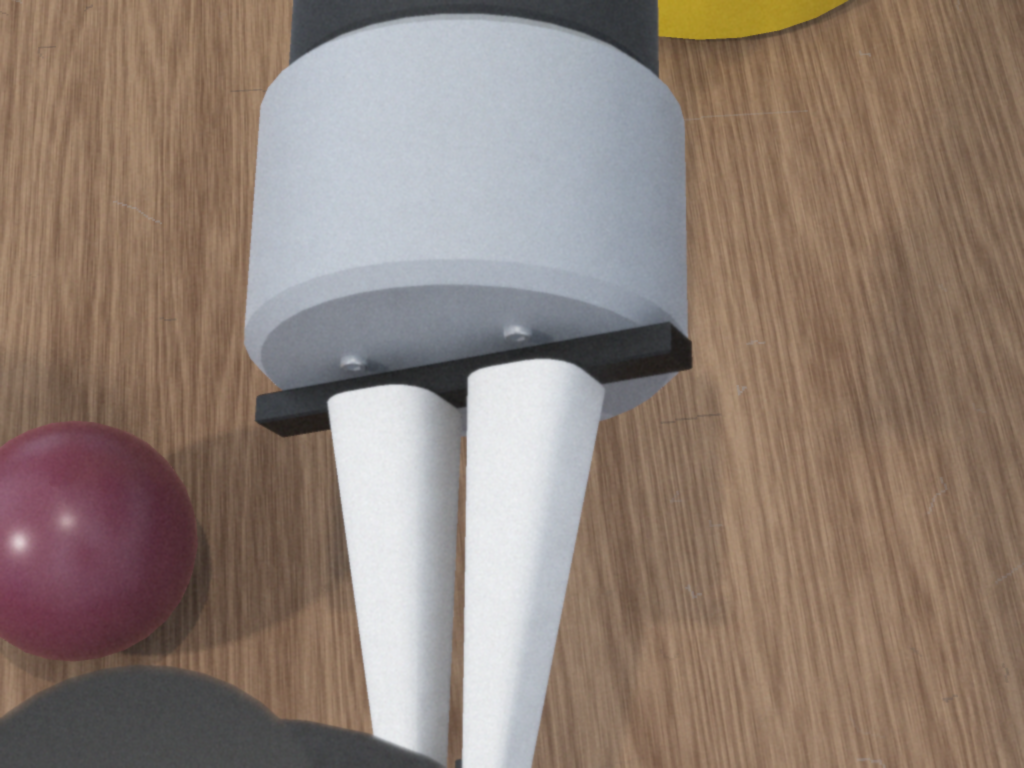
- How far are the ball at 89,540 and the point at 669,63 from each other?
- 24.2 cm
- Depth to the point at 481,584, please.
- 34.9 cm
- Estimate depth: the point at 106,664.
- 49.5 cm
- Distance from the point at 481,584 to the point at 51,560?
- 14.3 cm
- Need depth of the point at 669,63 from the camera.
- 60.2 cm
